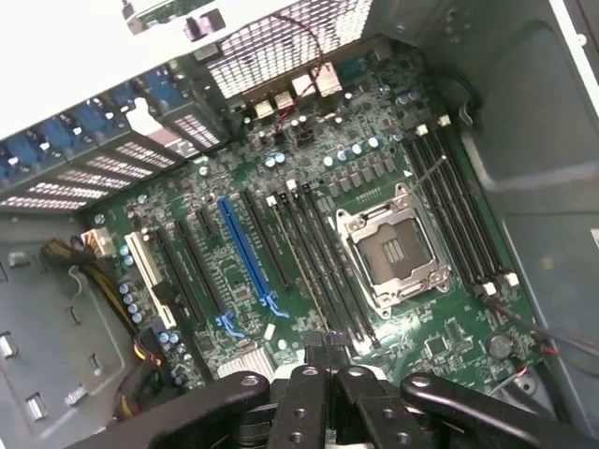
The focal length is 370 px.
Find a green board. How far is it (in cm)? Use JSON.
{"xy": [437, 331], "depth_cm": 32.1}
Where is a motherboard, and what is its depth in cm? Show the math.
Position in the image: (338, 219)
Endpoints: (156, 334), (481, 194)
Size in the image = √((481 − 156)² + (334 − 194)²) = 354 px
Physical size ≈ 30.7 cm
Depth = focal length × physical size ÷ size in the image = 370 × 30.7 ÷ 354 = 32.1 cm
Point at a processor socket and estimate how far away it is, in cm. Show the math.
Position in the image: (389, 242)
Endpoints: (374, 206), (413, 295)
Size in the image = √((413 − 374)² + (295 − 206)²) = 97 px
Physical size ≈ 8.3 cm
Depth = focal length × physical size ÷ size in the image = 370 × 8.3 ÷ 97 = 31.7 cm
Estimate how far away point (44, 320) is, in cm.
23.7
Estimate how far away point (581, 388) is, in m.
0.30
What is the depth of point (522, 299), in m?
0.32
